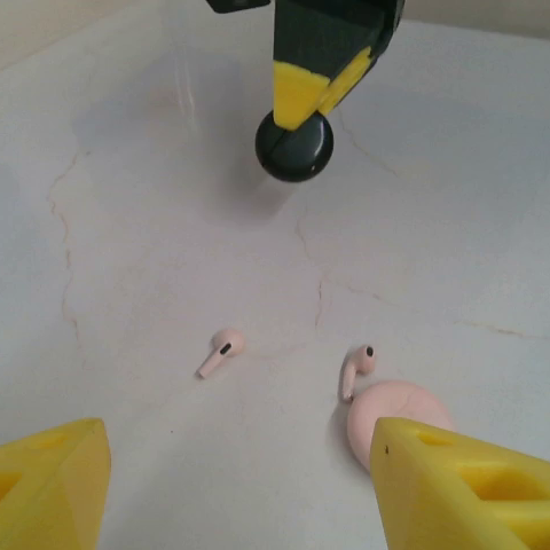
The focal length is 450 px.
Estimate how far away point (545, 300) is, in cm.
27.3
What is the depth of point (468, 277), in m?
0.29
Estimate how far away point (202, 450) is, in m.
0.22
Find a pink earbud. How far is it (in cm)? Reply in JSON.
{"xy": [361, 360], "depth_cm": 24.0}
